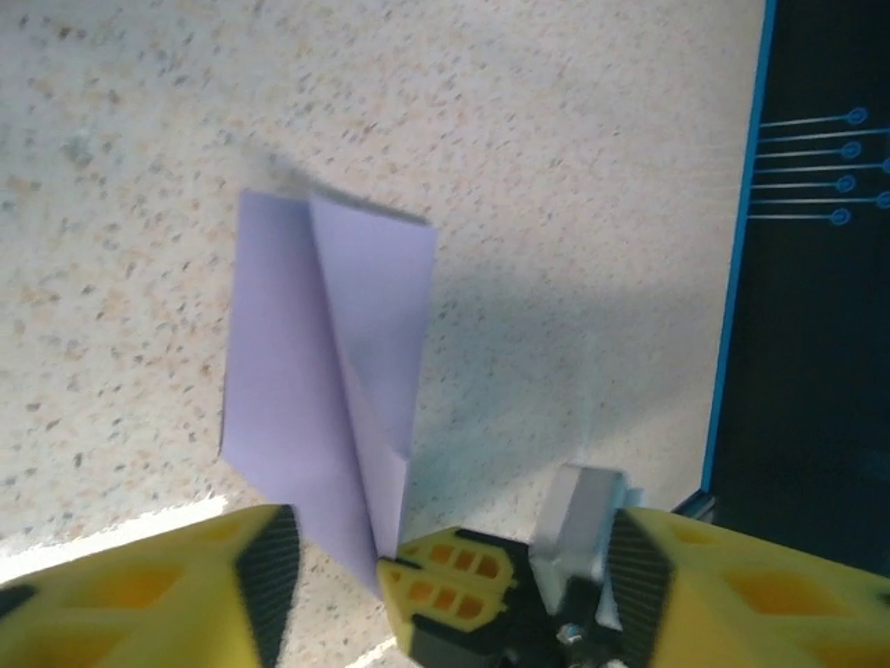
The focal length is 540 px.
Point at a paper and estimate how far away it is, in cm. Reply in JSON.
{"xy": [331, 277], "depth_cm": 22.9}
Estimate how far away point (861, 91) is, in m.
0.601
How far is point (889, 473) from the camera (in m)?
0.602
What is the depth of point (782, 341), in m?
0.665
